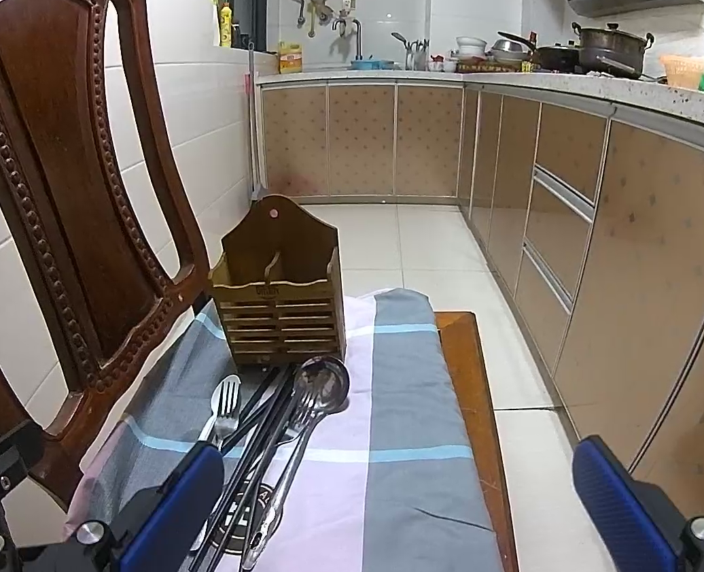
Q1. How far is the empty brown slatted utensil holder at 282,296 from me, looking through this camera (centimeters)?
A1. 44.5 centimeters

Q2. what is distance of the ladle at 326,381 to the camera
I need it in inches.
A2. 17.1 inches

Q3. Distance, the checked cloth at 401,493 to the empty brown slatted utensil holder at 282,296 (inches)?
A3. 9.2 inches

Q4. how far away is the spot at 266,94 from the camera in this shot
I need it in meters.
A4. 2.176 meters

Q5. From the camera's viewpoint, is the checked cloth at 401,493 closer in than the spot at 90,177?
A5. Yes

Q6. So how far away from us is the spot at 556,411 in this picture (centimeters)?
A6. 94.0 centimeters

